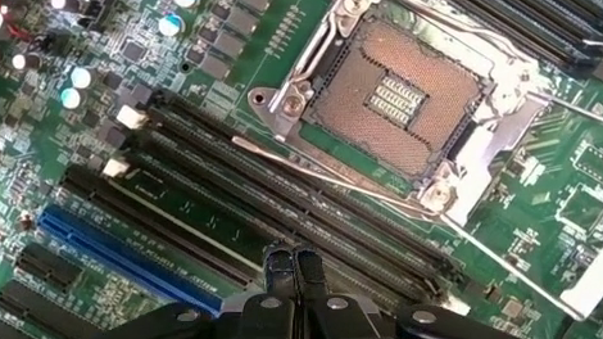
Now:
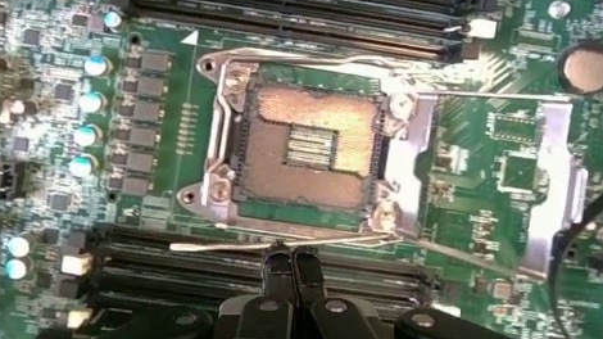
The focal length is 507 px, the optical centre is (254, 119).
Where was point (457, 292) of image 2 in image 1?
[472, 292]
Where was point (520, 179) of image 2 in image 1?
[580, 215]
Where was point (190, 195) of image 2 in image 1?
[260, 97]
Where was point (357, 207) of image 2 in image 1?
[414, 175]
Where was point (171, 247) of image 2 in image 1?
[223, 138]
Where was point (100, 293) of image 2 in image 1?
[140, 153]
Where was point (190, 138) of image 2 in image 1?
[284, 41]
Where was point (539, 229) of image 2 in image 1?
[601, 270]
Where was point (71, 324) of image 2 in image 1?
[107, 170]
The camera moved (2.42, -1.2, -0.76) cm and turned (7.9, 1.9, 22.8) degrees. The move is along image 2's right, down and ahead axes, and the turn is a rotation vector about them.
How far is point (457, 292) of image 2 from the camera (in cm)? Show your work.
Match in image 1: (472, 292)
Lens distortion: small
Corrected for the turn = (472, 292) rotated by (-7.9, -1.9, -22.8) degrees = (527, 268)
Disparity in x = 527 - 457 = 70 px
Pixels from centre = 527 - 254 = 273 px
Depth = (focal length × move right - pixels from centre × move ahead) / disparity = (507 × 2.42 - 273 × (-0.76)) / 70 = (1226.94 - (-207.48)) / 70 = 1434.42 / 70 = 20.5 cm
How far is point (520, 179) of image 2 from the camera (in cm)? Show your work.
Match in image 1: (580, 215)
Lens distortion: small
Corrected for the turn = (580, 215) rotated by (-7.9, -1.9, -22.8) degrees = (588, 152)
Disparity in x = 588 - 520 = 68 px
Pixels from centre = 588 - 254 = 334 px
Depth = (focal length × move right - pixels from centre × move ahead) / disparity = (507 × 2.42 - 334 × (-0.76)) / 68 = (1226.94 - (-253.84)) / 68 = 1480.78 / 68 = 21.8 cm
